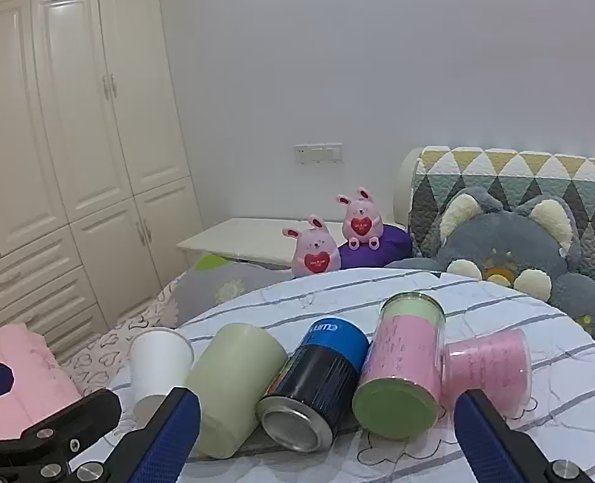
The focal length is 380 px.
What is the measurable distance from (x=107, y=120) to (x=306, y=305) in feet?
5.782

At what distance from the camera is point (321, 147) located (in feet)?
5.014

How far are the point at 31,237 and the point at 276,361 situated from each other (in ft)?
5.655

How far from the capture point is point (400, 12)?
110.2 centimetres

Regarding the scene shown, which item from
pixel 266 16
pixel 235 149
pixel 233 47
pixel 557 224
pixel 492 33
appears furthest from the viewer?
pixel 235 149

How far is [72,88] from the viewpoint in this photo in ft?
5.150

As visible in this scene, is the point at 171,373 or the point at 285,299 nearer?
the point at 171,373

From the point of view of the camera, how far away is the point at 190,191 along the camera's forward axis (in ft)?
7.167

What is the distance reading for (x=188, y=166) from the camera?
215.6 cm

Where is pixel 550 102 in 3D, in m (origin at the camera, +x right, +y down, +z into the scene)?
(0.736, -0.445, 0.906)

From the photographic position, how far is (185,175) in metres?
2.146

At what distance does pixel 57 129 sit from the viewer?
1.547 metres

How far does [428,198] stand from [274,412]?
0.949 m

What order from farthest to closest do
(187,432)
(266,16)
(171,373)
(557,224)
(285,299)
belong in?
1. (266,16)
2. (557,224)
3. (285,299)
4. (171,373)
5. (187,432)

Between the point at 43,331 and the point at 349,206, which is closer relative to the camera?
the point at 349,206

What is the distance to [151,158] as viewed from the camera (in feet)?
6.464

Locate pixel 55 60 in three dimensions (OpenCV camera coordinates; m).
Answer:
(-1.203, -0.941, 1.466)

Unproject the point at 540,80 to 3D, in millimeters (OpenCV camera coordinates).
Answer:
(702, -513, 900)

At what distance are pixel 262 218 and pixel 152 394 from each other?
1.611 metres

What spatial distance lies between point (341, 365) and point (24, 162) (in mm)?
1821

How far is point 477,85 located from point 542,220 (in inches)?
20.16

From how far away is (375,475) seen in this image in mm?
235

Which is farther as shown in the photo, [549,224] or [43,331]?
[43,331]
